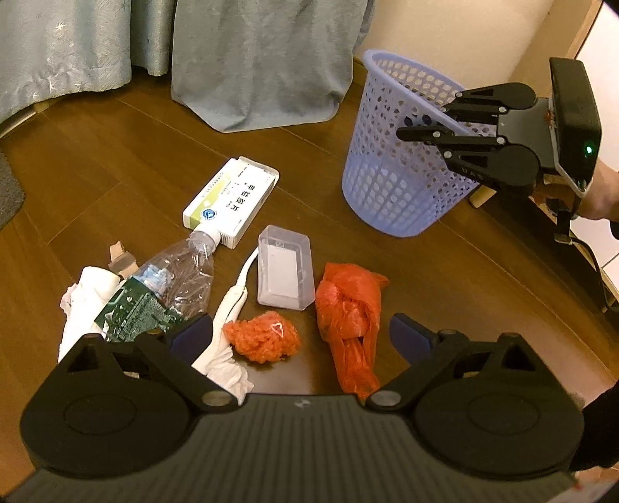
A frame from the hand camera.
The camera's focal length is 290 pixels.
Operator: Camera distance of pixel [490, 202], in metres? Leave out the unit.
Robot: 0.574
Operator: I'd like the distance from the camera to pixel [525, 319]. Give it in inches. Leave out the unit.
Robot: 15.7
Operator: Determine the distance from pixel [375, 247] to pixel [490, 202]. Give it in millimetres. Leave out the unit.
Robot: 405
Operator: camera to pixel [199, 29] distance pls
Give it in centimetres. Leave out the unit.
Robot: 35.5
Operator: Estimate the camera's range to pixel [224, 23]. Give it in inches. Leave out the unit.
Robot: 13.5
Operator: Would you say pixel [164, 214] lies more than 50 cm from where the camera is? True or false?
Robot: False
